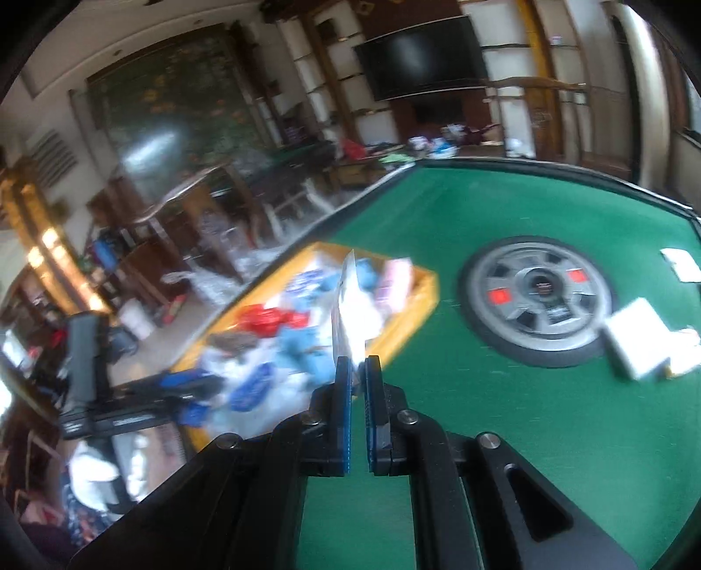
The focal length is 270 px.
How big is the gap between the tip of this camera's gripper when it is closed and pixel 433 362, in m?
0.17

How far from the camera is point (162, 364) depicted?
1702 millimetres

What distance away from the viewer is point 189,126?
2068 millimetres

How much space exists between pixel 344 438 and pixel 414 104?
278.3 centimetres

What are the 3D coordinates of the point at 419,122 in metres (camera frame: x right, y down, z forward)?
(0.646, -1.690, 2.181)

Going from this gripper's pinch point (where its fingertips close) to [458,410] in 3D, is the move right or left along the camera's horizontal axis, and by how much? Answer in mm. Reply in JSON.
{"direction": "right", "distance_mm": 99}

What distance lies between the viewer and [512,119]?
1.63 meters

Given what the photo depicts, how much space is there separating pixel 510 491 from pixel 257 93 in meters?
3.76

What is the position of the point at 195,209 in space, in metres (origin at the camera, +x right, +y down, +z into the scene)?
(-0.541, -0.297, 0.780)

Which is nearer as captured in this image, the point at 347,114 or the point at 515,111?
the point at 515,111

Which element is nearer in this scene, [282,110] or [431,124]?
[431,124]

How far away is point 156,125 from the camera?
178.9cm

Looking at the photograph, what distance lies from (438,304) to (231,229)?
0.83m

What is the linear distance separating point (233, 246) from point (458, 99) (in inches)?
88.37

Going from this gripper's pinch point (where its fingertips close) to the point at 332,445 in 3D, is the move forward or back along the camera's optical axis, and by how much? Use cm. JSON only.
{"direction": "back", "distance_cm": 5.2}

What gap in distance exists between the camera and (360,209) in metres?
0.60

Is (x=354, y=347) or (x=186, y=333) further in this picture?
(x=186, y=333)

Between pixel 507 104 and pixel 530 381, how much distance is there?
7.915 feet

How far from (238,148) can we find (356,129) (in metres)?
1.38

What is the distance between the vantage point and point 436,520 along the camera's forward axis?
4.2 cm

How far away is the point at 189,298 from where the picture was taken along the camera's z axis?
2296mm

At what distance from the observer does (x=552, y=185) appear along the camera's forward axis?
0.45 m

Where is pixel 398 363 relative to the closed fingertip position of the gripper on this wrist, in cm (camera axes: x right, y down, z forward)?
(4.9, 3.8, 15.9)

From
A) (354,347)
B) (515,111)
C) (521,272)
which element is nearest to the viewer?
(354,347)

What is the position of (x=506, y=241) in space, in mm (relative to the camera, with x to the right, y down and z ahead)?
(241, -85, 369)

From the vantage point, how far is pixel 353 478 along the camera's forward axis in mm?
208

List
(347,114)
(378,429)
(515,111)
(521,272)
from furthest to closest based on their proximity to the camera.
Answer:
(347,114) → (515,111) → (521,272) → (378,429)
